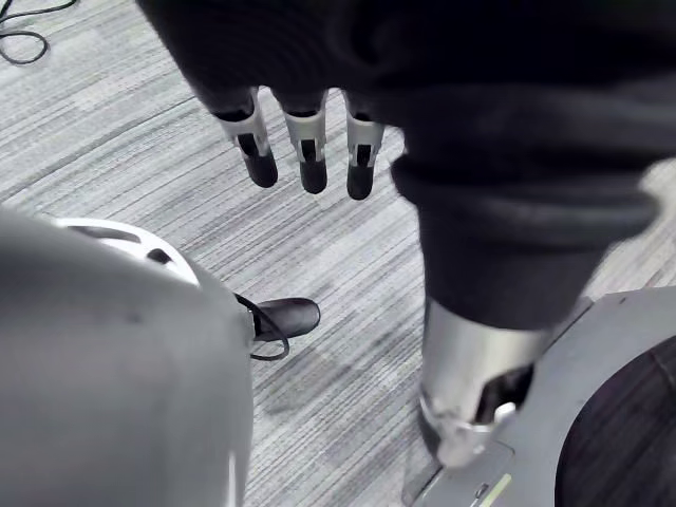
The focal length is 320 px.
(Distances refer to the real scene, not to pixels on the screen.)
Operator: From pixel (157,107), how far is pixel (426,235)? Round it.
Robot: It's about 67 cm.
Operator: Depth reading at pixel (148,51)? Round it.
Robot: It's 58 cm away.
Operator: need distance pixel (142,385) to pixel (456,264)
Round it.
Robot: approx 9 cm
Operator: the depth at pixel (426,235)? Round it.
Robot: Pixel (426,235) sits about 6 cm away.
Operator: What is the depth value of pixel (315,294)? Round it.
Robot: 54 cm or so.
Operator: Who's farther from the camera here, pixel (456,264) or pixel (157,107)?
Robot: Farther: pixel (157,107)
